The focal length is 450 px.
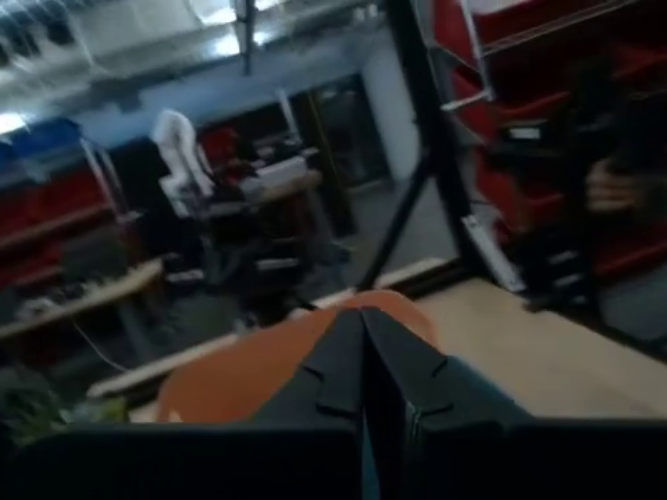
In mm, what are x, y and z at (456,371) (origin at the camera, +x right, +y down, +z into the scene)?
(20, 20, 74)

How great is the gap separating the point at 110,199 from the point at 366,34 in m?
2.52

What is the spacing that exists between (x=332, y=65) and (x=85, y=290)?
264.0cm

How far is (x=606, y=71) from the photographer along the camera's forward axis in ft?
2.35

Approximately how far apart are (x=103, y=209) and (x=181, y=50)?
1.38m

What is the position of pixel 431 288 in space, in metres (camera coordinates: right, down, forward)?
(0.172, 0.068, 0.801)

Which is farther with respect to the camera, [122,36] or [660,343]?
[122,36]

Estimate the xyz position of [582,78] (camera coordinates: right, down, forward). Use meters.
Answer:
(0.396, -0.273, 0.726)

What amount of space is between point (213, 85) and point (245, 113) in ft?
1.09

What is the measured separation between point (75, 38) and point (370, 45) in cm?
233.1

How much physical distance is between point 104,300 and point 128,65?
1976 mm

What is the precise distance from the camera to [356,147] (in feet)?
13.13

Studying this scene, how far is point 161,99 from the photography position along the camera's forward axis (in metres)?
3.55

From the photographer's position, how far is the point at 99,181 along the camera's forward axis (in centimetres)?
341.9

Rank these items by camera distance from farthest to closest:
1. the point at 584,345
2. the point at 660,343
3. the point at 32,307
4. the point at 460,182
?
1. the point at 32,307
2. the point at 460,182
3. the point at 584,345
4. the point at 660,343

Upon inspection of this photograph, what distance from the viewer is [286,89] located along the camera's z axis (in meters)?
3.78

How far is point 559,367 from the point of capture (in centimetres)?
48.9

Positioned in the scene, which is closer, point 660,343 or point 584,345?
point 660,343

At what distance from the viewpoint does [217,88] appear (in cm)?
365.3

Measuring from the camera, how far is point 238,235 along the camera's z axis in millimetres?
601

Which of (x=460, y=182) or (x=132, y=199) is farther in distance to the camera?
(x=132, y=199)

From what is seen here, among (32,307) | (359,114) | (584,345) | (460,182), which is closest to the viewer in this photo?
(584,345)

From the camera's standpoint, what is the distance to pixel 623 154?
28.67 inches
